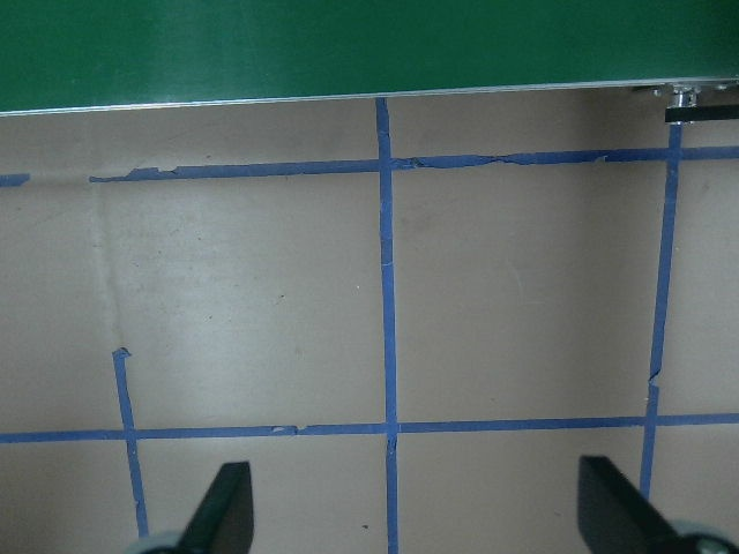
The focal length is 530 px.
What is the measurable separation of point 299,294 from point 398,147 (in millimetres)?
155

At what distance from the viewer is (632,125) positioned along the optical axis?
44.0cm

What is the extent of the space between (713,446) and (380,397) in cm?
31.8

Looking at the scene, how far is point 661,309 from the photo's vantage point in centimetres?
47.4

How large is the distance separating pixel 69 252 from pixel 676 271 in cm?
53.3

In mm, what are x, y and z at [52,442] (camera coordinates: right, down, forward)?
(-309, 160, 512)

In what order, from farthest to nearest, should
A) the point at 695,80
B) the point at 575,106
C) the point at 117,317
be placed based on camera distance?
the point at 117,317 → the point at 575,106 → the point at 695,80

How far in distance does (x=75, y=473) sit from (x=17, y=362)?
0.399 feet

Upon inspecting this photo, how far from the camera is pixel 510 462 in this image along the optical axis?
509mm

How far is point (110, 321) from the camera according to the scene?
48.4cm

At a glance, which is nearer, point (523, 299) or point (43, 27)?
point (43, 27)

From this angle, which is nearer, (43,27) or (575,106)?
(43,27)

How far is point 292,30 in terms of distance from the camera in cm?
36.3

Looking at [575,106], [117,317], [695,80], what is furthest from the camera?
[117,317]

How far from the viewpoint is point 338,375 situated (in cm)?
49.2

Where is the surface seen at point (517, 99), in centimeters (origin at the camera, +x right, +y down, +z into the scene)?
(11.8, -14.5, 43.7)

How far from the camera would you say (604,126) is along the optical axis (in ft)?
1.45

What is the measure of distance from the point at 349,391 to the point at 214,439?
0.14 meters

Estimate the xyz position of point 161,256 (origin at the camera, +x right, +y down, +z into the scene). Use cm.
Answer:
(-18.8, -1.7, 47.0)

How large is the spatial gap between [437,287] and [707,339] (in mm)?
249

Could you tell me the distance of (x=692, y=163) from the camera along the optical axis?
446mm

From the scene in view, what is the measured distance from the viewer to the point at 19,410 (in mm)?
505
